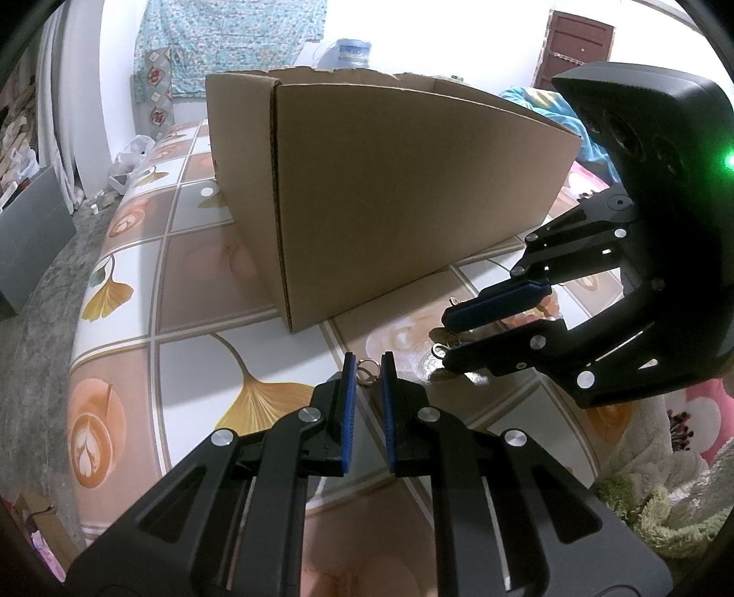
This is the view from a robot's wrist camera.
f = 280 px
[request] Which object lies further away from the lens, the patterned tablecloth seen at 184,285 or point 594,373?
[reply] the patterned tablecloth seen at 184,285
[request] Camera-to-point 571,338 range?
[reply] 3.5 in
[request] Q: distance between point 457,341 and the patterned tablecloth seen at 184,285?
[reply] 6.5 in
